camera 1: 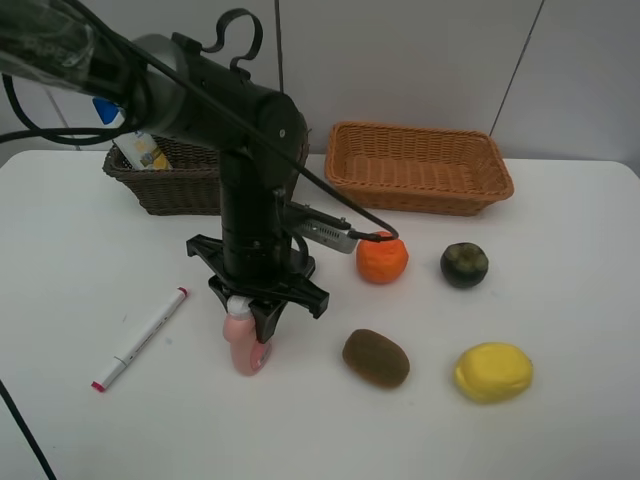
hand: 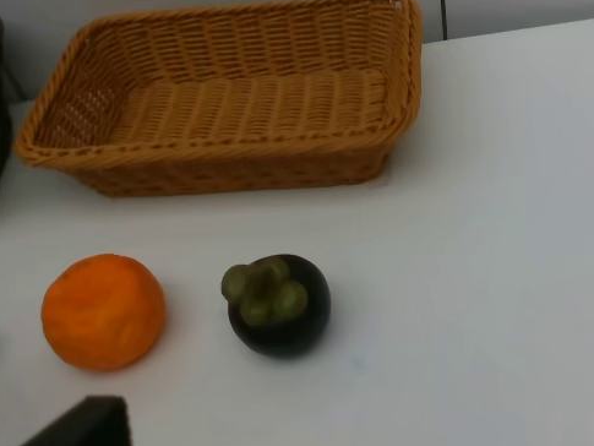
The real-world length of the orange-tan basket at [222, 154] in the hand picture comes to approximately 293 mm.
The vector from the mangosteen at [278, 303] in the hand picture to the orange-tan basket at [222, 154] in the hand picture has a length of 131 mm.
